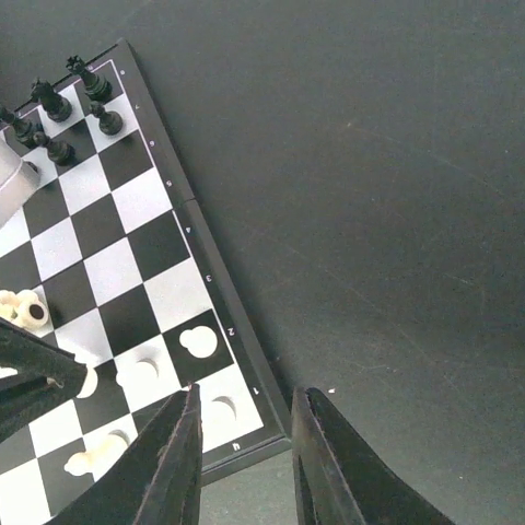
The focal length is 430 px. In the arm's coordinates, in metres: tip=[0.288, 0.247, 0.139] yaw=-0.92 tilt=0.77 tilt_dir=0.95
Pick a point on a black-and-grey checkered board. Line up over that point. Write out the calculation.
Black-and-grey checkered board: at (111, 243)
Spot straight below the gripper: (316, 398)
Gap right in the picture ≈ -0.114 m
Gap up in the picture ≈ 0.088 m
Picture right, in the arm's axes = (cos(yaw), sin(yaw)) = (cos(-0.92), sin(-0.92)) = (0.606, -0.796)
Picture up, in the arm's axes = (-sin(yaw), cos(yaw)) = (0.796, 0.606)
Move = gap right * picture right + gap up * picture up = -0.114 * (0.606, -0.796) + 0.088 * (0.796, 0.606) = (0.001, 0.144) m
Goal = tip + move = (0.288, 0.247) + (0.001, 0.144) = (0.289, 0.391) m
Length of the move = sqrt(0.001^2 + 0.144^2) = 0.144 m
Lined up already (within 0.02 m)? 0.144 >= 0.02, so no
